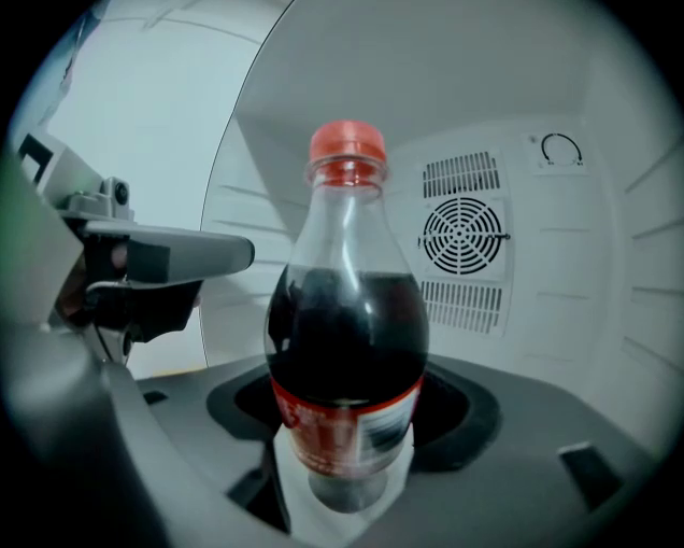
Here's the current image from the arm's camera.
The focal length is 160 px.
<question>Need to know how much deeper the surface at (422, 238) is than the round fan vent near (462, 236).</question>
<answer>Just about 3.9 centimetres.</answer>
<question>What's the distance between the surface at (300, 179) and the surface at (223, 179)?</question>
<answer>I get 9.9 centimetres.</answer>
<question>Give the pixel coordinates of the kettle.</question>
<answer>I don't see a kettle.</answer>
